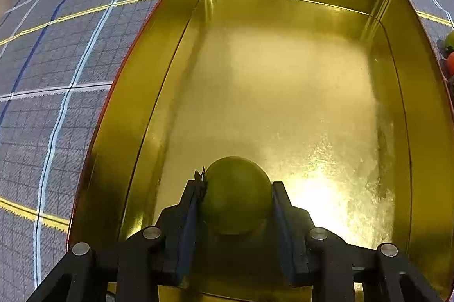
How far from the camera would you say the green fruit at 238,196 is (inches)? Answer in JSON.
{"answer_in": 3.8}

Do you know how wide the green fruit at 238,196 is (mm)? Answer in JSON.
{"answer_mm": 29}

